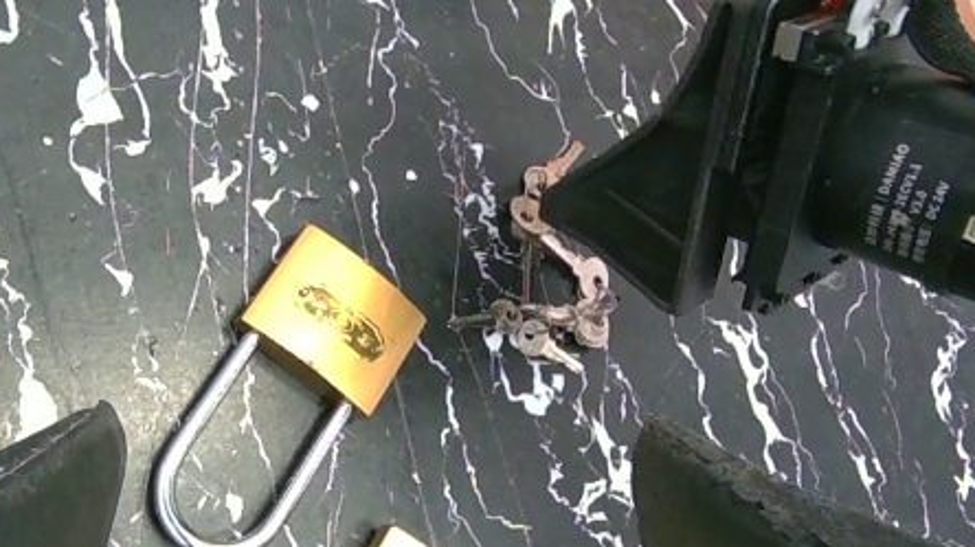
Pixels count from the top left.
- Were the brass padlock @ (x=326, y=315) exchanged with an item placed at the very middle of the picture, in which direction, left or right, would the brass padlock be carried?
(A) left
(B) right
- B
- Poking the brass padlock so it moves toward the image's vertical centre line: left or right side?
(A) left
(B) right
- A
